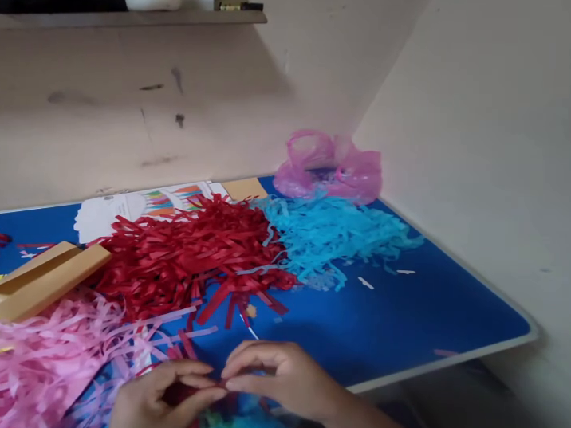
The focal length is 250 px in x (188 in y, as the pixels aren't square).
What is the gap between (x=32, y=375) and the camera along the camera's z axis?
24.1 cm

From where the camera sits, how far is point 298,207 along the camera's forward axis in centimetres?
60.4

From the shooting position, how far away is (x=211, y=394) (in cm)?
21.2

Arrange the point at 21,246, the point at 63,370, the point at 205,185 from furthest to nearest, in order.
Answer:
the point at 205,185 → the point at 21,246 → the point at 63,370

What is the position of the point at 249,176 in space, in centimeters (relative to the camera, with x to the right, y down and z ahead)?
(-9.9, -13.5, 68.9)

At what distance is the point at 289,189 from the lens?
65.4 cm

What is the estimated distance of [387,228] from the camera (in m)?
0.524

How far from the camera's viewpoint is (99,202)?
0.516m

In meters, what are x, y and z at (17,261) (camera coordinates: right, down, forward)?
(-0.504, 0.118, 0.361)

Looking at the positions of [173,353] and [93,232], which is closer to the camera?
[173,353]

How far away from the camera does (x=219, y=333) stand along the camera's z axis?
14.05 inches

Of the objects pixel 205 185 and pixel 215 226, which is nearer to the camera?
pixel 215 226

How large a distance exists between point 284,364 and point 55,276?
0.335m

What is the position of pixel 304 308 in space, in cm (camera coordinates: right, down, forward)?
(3.0, 20.7, 42.4)

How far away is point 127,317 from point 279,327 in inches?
9.44

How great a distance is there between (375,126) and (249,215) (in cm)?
39.1

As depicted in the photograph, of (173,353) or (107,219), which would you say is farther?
(107,219)

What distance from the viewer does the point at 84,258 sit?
12.72 inches

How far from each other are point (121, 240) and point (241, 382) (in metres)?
0.367

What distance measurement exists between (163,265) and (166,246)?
4.4 cm

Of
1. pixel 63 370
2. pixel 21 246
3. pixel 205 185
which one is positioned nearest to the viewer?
pixel 63 370

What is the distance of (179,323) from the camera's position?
1.162 feet

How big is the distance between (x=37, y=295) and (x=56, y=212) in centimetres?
31.5
